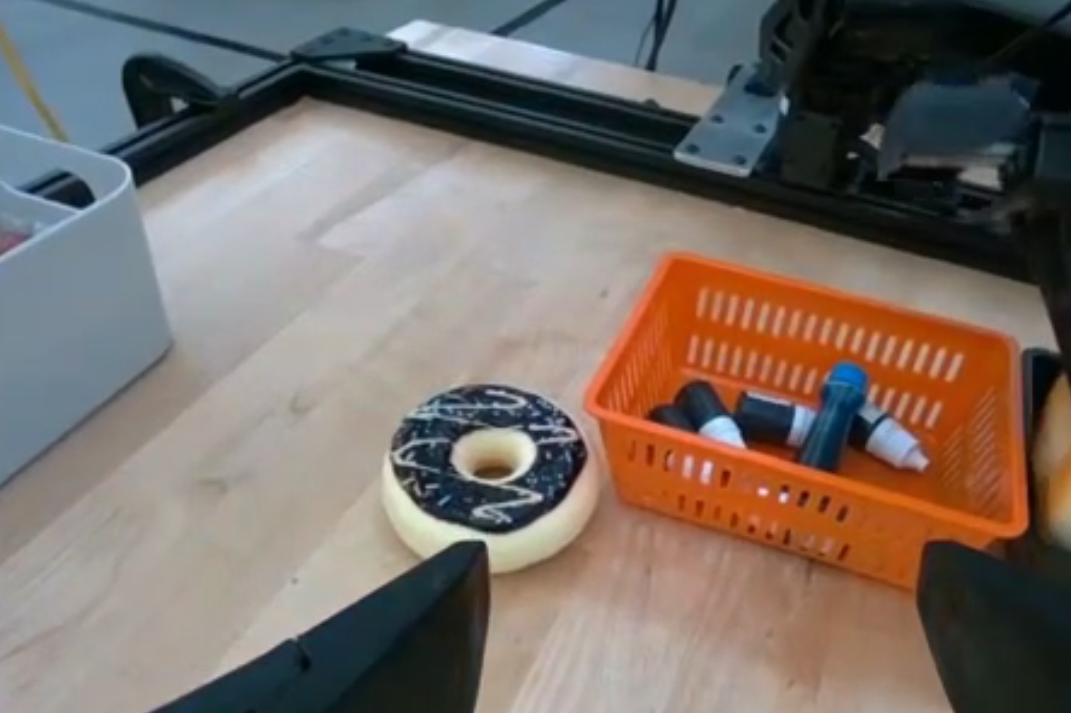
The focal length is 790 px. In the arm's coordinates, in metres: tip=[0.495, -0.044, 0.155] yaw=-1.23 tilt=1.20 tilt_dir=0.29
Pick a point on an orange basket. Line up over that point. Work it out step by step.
Orange basket: pixel (806, 424)
Spot straight below the gripper: below the image
Gap right in the image ≈ 0.079 m
Gap up in the image ≈ 0.181 m
Image right, in the arm's axes = (cos(yaw), sin(yaw)) = (cos(-1.23), sin(-1.23)) = (0.334, -0.942)
Image up, in the arm's axes = (-sin(yaw), cos(yaw)) = (0.942, 0.334)
Move = gap right × image right + gap up × image up = 0.079 × (0.334, -0.942) + 0.181 × (0.942, 0.334) = (0.197, -0.014) m
Target = tip + move = (0.495, -0.044) + (0.197, -0.014) = (0.692, -0.058) m
Distance to move = √(0.197² + (-0.014)²) = 0.197 m
Lined up before moving (within 0.02 m)? 0.197 ≥ 0.02, so no
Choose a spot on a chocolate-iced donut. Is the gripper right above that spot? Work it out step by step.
Chocolate-iced donut: pixel (491, 467)
Spot straight below the gripper: below the image
Gap right in the image ≈ -0.049 m
Gap up in the image ≈ 0.150 m
Image right, in the arm's axes = (cos(yaw), sin(yaw)) = (cos(-1.23), sin(-1.23)) = (0.334, -0.942)
Image up, in the arm's axes = (-sin(yaw), cos(yaw)) = (0.942, 0.334)
Move = gap right × image right + gap up × image up = -0.049 × (0.334, -0.942) + 0.150 × (0.942, 0.334) = (0.125, 0.096) m
Target = tip + move = (0.495, -0.044) + (0.125, 0.096) = (0.620, 0.052) m
Distance to move = √(0.125² + 0.096²) = 0.158 m
Lined up (within 0.02 m)? 0.158 ≥ 0.02, so no
